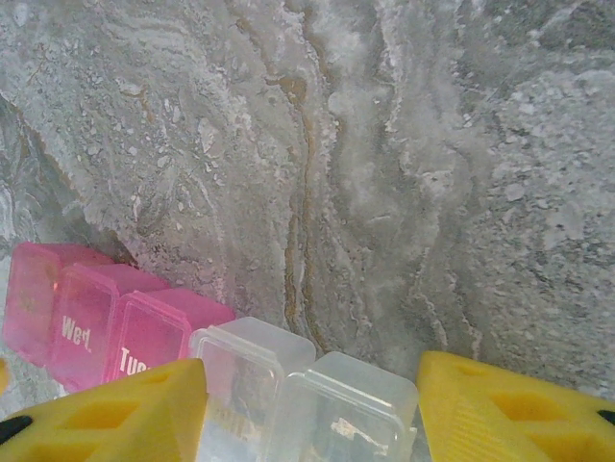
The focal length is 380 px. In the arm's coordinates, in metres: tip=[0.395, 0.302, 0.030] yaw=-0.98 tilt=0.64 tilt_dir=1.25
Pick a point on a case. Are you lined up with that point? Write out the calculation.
Case: pixel (289, 386)
Spot straight below the gripper: (313, 373)
Error right in the picture ≈ -0.001 m
Error up in the picture ≈ 0.000 m
Picture right, in the arm's axes = (cos(yaw), sin(yaw)) = (cos(-0.98), sin(-0.98)) = (0.557, -0.830)
Picture up, in the arm's axes = (-sin(yaw), cos(yaw)) = (0.830, 0.557)
Move = error right · picture right + error up · picture up = -0.001 · (0.557, -0.830) + 0.000 · (0.830, 0.557) = (-0.001, 0.001) m
Target = tip + move = (0.395, 0.302) + (-0.001, 0.001) = (0.394, 0.303) m
Distance to move = √((-0.001)² + 0.001²) = 0.001 m
Lined up (within 0.02 m)? 0.001 < 0.02, so yes
